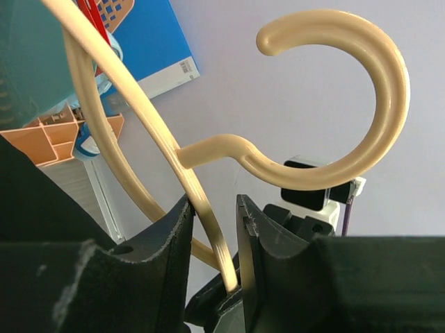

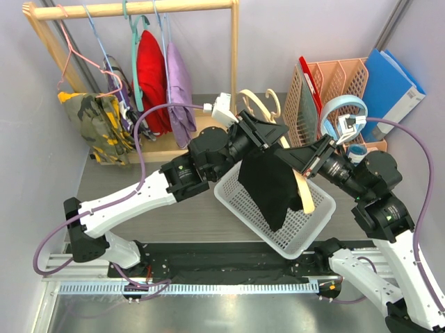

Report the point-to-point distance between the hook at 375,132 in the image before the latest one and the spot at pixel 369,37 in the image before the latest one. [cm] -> The distance from the hook at 375,132 in the image before the latest one to the spot at pixel 369,37 in the image before the latest one is 3.1 cm.
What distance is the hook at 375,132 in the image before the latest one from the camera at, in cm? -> The depth of the hook at 375,132 in the image before the latest one is 9.4 cm.
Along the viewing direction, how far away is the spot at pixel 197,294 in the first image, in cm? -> The distance between the lens and the spot at pixel 197,294 in the first image is 14.0 cm.
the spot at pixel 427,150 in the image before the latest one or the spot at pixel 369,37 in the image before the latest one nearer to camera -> Looking at the spot at pixel 427,150 in the image before the latest one and the spot at pixel 369,37 in the image before the latest one, what sits nearer the lens is the spot at pixel 369,37 in the image before the latest one.
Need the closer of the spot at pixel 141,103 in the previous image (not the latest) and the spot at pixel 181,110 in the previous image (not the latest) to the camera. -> Of the spot at pixel 141,103 in the previous image (not the latest) and the spot at pixel 181,110 in the previous image (not the latest), the lower depth value goes to the spot at pixel 141,103 in the previous image (not the latest).
